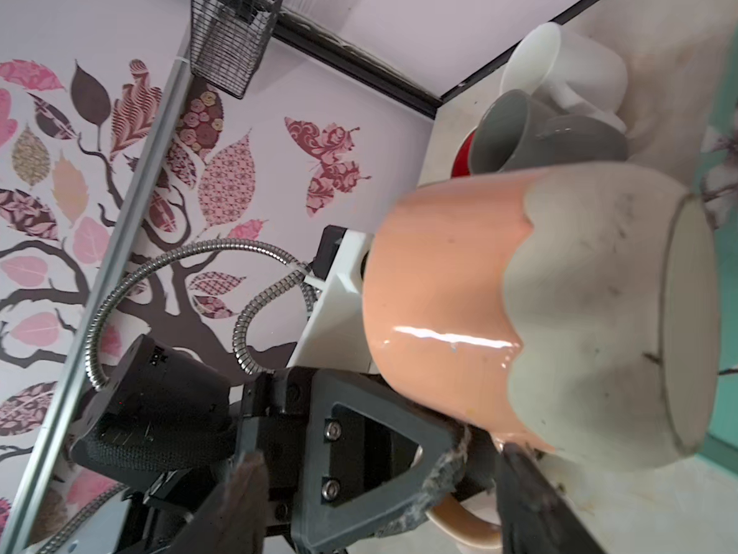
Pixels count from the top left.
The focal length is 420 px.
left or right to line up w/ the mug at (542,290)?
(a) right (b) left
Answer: (a) right
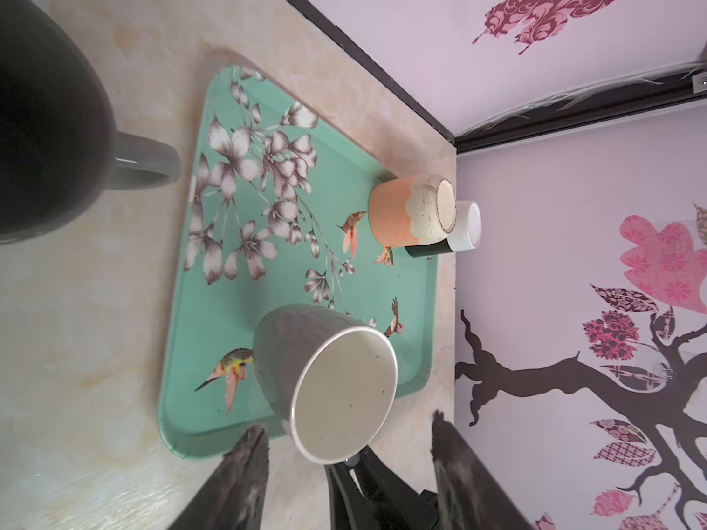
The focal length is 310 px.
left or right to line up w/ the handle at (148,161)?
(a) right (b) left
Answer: (b) left
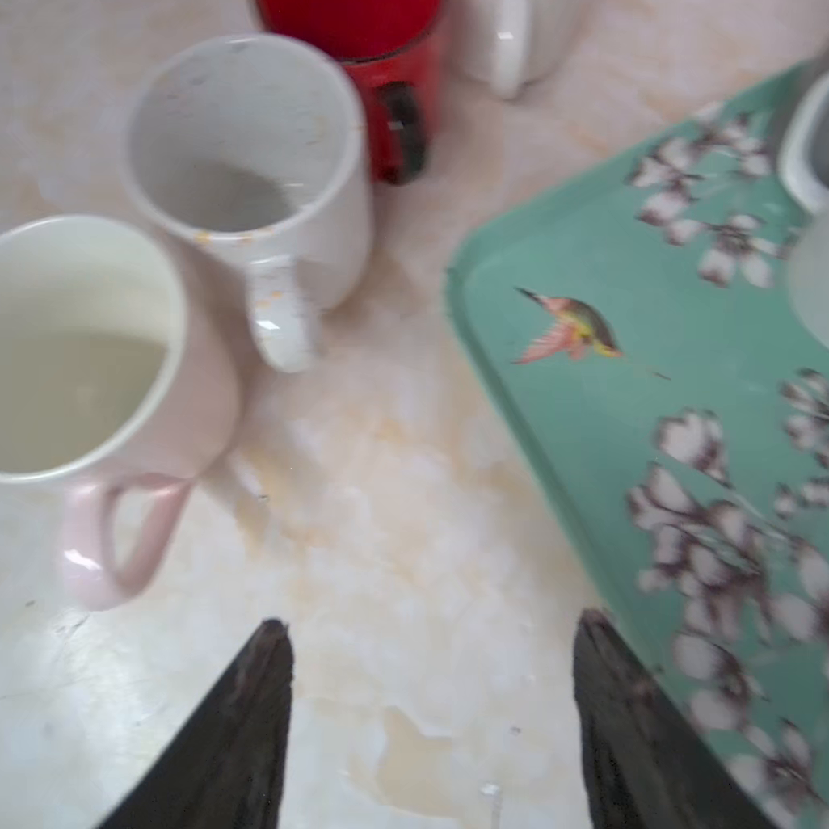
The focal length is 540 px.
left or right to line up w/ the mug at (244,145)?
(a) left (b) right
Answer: (a) left
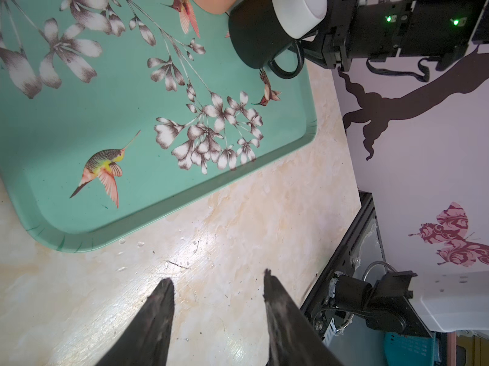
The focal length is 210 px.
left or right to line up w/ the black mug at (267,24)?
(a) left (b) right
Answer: (b) right
